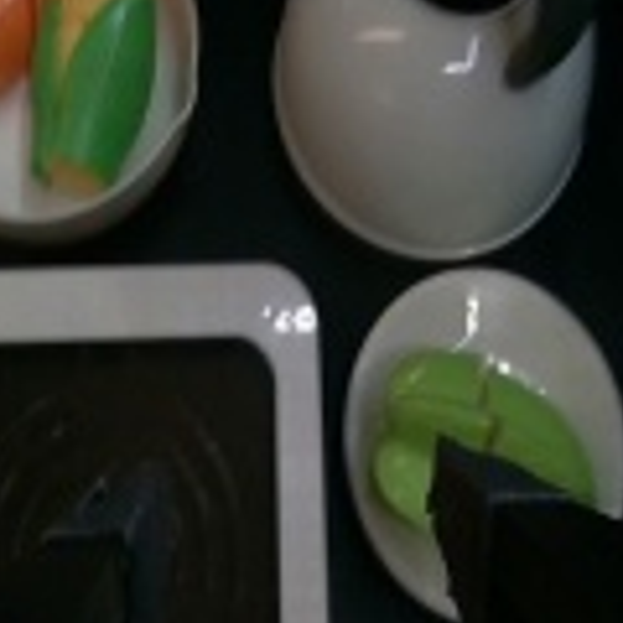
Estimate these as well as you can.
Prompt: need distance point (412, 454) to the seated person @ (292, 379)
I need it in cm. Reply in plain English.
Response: This image doesn't seem to have a seated person in it.

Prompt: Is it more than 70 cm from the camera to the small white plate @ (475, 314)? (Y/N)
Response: N

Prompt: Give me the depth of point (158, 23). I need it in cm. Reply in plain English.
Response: 30.5 cm, roughly.

